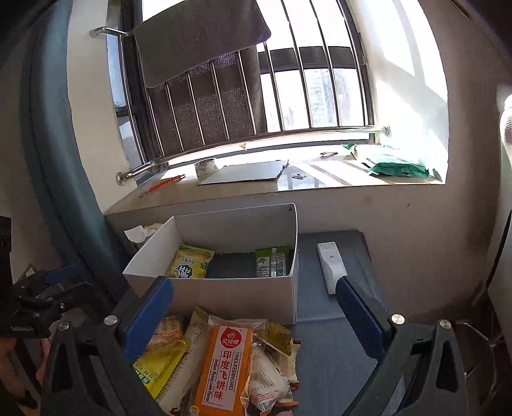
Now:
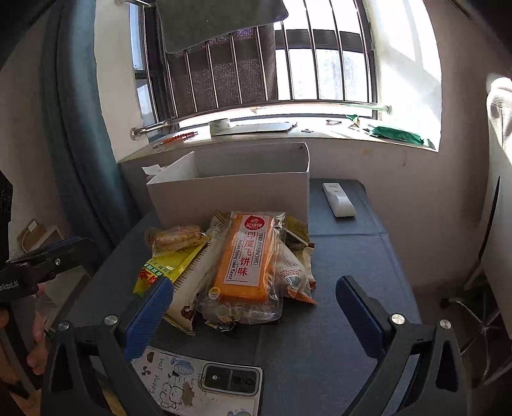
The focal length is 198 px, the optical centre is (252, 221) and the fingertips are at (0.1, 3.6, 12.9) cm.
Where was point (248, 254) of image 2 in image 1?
[223, 377]
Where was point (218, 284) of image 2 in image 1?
[197, 404]
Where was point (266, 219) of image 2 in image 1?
[243, 333]
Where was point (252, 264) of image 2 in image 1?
[227, 388]
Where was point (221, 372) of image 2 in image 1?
out of view
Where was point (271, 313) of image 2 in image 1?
out of view
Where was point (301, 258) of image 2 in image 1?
[284, 359]
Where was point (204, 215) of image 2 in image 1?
[185, 307]
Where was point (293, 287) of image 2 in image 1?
[266, 410]
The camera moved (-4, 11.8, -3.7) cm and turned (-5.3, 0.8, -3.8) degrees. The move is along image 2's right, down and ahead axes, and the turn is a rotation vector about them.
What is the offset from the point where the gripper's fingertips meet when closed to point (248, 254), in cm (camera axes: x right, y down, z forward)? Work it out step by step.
In image 1: (223, 377)
Lens distortion: too large to triangulate
Depth: about 21.9 cm
Right of the camera = (x - centre x) * depth / focal length = (248 - 252) * 21.9 / 198 = -0.4 cm
Down from the camera = (y - centre y) * depth / focal length = (254 - 221) * 21.9 / 198 = 3.6 cm
From the fingertips = (right, down, depth) - fingertips = (-0.4, 3.6, 21.9) - (0.1, 3.6, 12.9) = (-0.5, 0.0, 9.0) cm
If I closed now, would that point be between the fingertips? no
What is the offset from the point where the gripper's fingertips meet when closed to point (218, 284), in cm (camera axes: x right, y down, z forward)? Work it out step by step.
In image 1: (197, 404)
Lens distortion: too large to triangulate
Depth: about 19.3 cm
Right of the camera: about -3.5 cm
Down from the camera: about 6.5 cm
From the fingertips = (right, down, depth) - fingertips = (-3.5, 6.5, 19.3) - (0.1, 3.6, 12.9) = (-3.6, 2.9, 6.4) cm
If I closed now, would that point be between the fingertips? no
